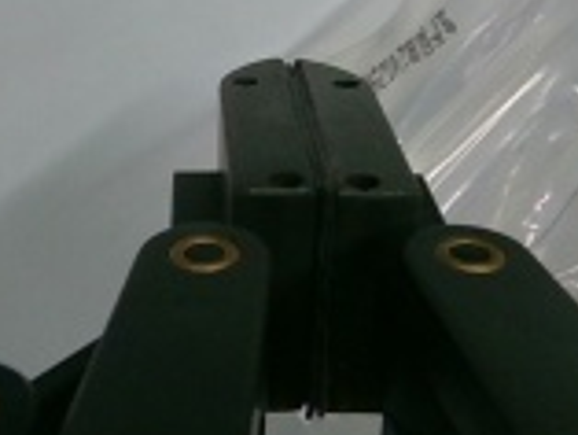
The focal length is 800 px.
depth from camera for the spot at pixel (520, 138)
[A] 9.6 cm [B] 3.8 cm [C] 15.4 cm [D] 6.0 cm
C
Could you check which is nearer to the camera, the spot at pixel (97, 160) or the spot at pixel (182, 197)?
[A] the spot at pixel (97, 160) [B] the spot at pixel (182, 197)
B
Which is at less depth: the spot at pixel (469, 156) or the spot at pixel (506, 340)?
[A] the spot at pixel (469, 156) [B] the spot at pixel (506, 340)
B
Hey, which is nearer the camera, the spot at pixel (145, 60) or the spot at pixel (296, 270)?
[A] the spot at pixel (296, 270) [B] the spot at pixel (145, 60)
A
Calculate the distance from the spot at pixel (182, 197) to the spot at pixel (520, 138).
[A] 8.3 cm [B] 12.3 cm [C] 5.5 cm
A
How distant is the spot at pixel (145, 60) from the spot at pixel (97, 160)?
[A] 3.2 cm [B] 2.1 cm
B
